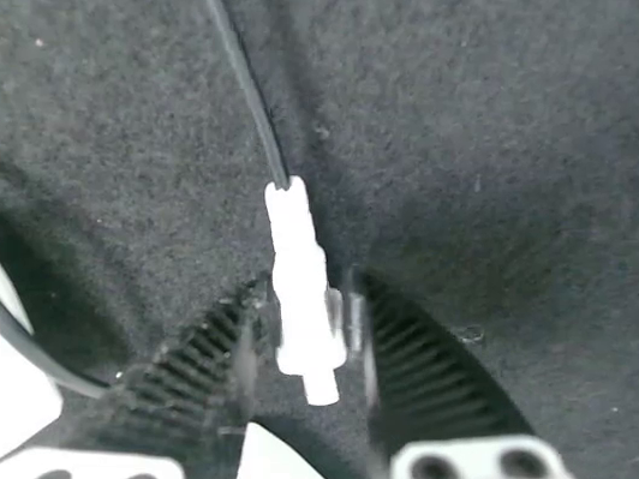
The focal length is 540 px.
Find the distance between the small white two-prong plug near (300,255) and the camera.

11.0 cm

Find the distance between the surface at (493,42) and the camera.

9.9 cm

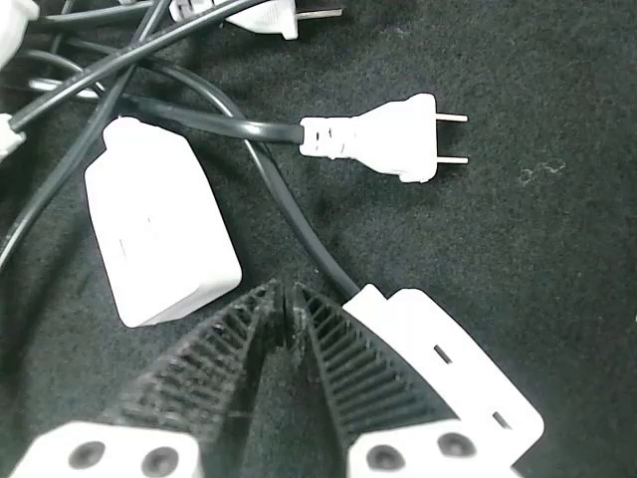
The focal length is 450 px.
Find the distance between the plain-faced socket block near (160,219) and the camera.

11.1 cm

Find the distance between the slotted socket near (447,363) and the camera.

11.2 cm

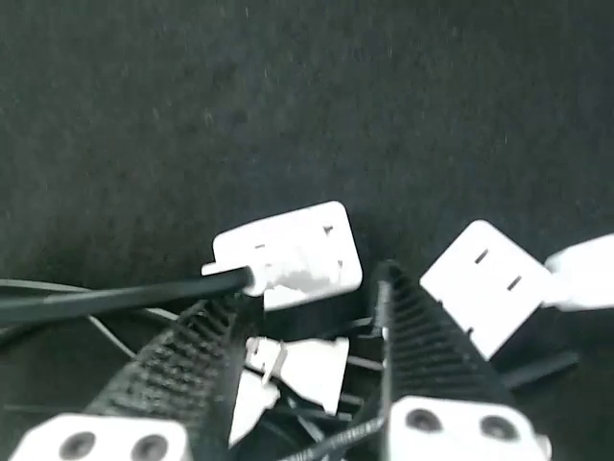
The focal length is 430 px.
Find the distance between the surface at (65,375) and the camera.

16.8 cm

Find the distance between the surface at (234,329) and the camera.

10.6 cm

